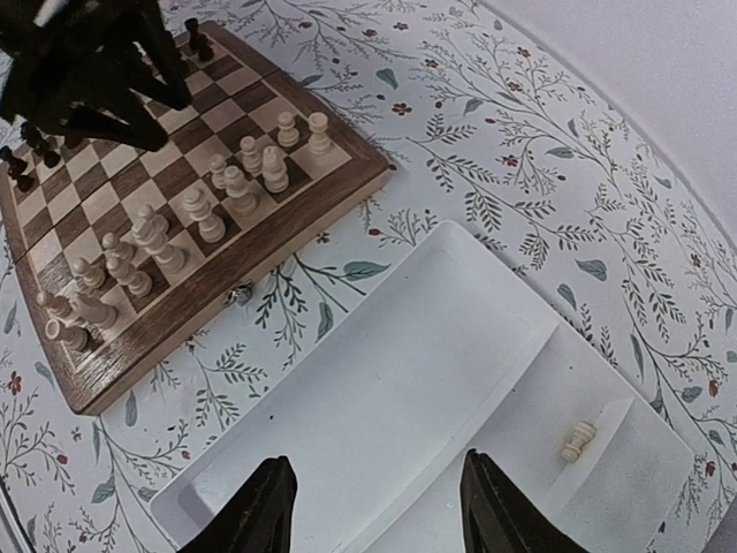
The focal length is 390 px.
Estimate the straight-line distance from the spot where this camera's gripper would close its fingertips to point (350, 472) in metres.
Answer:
0.15

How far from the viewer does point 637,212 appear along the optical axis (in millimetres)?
312

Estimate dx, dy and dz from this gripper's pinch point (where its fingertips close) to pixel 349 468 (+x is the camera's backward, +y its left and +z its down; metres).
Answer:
(-0.130, 0.014, 0.068)

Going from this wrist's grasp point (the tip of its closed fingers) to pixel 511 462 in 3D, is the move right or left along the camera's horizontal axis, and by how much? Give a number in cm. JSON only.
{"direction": "right", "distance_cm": 9.2}

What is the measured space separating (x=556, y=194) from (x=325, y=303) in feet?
0.71

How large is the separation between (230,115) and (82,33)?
0.16 meters

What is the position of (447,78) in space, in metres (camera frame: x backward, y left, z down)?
(-0.354, -0.077, -0.194)

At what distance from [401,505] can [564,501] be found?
106 mm

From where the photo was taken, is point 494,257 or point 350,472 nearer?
point 350,472

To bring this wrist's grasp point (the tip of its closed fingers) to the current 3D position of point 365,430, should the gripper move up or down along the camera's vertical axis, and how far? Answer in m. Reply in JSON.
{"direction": "down", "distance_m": 0.046}

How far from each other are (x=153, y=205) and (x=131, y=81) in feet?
0.30

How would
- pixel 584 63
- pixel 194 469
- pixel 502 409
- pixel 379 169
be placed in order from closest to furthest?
1. pixel 194 469
2. pixel 502 409
3. pixel 379 169
4. pixel 584 63

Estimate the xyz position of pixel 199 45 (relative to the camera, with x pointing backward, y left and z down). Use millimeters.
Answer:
(-321, 170, -227)

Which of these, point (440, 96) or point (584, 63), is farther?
point (584, 63)

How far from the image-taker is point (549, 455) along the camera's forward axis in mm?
230

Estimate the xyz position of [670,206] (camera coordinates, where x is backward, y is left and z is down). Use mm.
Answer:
(-320, -310, -69)

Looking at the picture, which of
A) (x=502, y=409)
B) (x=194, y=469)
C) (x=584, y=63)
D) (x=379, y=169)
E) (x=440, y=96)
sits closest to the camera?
(x=194, y=469)

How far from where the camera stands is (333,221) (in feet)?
0.92

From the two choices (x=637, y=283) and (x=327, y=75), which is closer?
(x=637, y=283)

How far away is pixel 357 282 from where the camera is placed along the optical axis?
27.0 cm

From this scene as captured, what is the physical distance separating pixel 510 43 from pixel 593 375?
37.5 cm

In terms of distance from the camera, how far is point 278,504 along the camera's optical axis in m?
0.09

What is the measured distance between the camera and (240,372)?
0.24 metres

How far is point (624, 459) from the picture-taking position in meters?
0.23

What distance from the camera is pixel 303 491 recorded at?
21.6 cm

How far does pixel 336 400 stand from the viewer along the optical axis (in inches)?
9.41

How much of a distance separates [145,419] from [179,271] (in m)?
0.10
